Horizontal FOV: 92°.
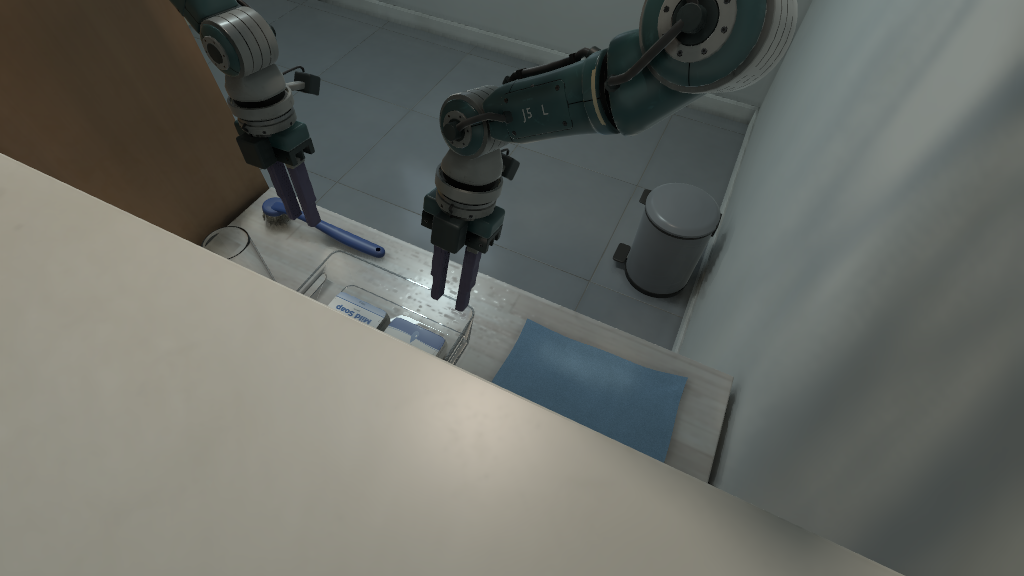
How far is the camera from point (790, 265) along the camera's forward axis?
2.443ft

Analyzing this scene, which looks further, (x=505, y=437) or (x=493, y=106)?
(x=493, y=106)

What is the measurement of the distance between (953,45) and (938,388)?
0.39m

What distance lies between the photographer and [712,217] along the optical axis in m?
1.64

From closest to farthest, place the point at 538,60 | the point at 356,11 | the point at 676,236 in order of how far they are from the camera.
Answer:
the point at 676,236 → the point at 538,60 → the point at 356,11

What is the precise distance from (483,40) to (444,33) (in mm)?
262

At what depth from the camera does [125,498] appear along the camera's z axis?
0.695 ft

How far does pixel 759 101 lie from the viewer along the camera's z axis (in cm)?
244.5

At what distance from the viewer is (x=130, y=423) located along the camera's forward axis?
0.756 ft

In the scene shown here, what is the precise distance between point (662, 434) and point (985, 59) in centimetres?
51.9

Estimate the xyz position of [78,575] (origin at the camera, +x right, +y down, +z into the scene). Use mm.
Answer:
(-169, 112, 195)

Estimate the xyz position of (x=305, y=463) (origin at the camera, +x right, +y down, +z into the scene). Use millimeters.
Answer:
(-92, 78, 222)

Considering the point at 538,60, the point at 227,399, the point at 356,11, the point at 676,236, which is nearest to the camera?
the point at 227,399

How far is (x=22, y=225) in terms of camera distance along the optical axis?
298mm

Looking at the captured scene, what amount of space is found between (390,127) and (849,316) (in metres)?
2.34

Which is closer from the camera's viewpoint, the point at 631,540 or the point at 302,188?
the point at 631,540

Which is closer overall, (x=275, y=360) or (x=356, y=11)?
(x=275, y=360)

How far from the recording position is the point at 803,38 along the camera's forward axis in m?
1.81

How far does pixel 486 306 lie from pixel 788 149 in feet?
2.79

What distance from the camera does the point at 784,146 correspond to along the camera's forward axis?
4.087 feet

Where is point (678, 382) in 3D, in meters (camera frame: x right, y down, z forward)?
(0.249, 0.141, 0.746)

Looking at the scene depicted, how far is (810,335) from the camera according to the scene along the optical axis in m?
0.55

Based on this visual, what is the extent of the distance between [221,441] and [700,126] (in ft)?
8.83
